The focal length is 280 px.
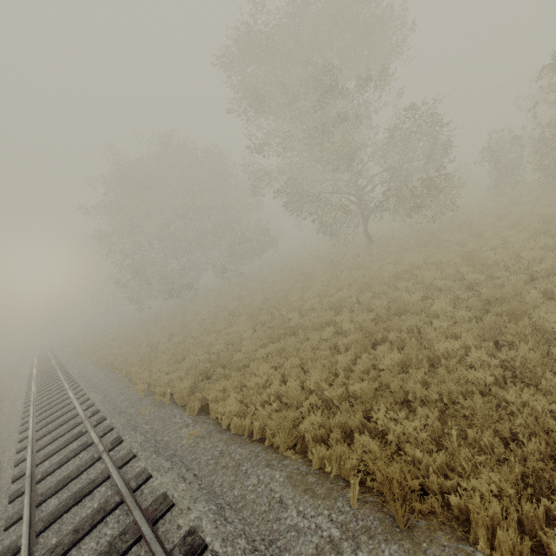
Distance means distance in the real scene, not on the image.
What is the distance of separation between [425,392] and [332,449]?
2.03m

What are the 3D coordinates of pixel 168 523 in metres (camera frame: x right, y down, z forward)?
(-1.75, 3.94, 4.46)

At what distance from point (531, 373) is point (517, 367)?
57cm

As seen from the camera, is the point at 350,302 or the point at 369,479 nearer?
the point at 369,479

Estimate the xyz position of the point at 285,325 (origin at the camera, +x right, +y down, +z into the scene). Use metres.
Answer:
(0.32, 2.03, 11.93)

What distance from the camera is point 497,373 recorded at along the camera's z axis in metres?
5.15

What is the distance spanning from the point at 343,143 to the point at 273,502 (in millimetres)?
14388

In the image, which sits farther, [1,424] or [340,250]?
[340,250]

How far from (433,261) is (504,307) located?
5.56 metres

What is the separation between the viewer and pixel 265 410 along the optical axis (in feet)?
23.3

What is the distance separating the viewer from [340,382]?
22.4 ft

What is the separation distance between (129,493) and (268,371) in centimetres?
452

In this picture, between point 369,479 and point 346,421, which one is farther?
point 346,421

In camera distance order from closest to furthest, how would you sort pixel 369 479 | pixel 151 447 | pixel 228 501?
1. pixel 369 479
2. pixel 228 501
3. pixel 151 447

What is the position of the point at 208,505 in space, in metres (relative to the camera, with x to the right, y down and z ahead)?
(-1.13, 3.71, 4.54)

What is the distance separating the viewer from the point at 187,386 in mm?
9594

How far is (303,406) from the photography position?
6.34m

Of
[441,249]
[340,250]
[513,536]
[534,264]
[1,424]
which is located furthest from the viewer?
[340,250]

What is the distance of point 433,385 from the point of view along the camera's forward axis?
529cm

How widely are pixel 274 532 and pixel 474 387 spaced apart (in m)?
4.17

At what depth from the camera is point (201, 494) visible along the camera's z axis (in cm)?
482

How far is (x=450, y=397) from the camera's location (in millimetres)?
5297
